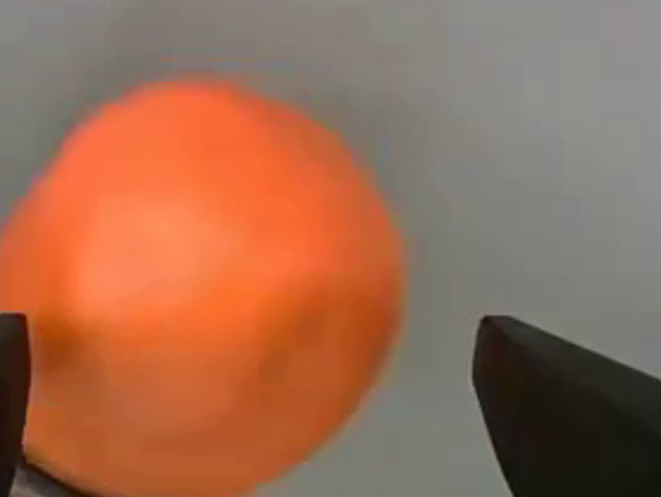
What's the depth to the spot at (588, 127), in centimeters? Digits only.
17.1
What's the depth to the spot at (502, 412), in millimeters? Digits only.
106
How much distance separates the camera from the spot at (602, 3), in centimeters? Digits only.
15.5
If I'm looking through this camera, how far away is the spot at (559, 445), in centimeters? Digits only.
9.4
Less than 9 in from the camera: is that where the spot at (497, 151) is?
yes
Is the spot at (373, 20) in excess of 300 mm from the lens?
no
